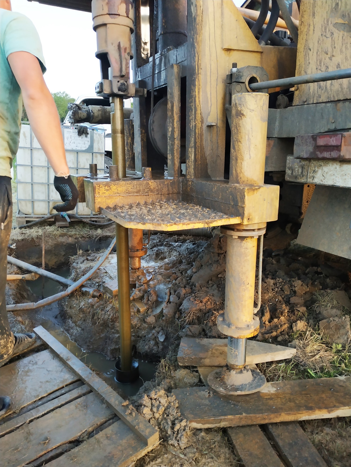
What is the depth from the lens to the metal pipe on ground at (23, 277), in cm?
389.5
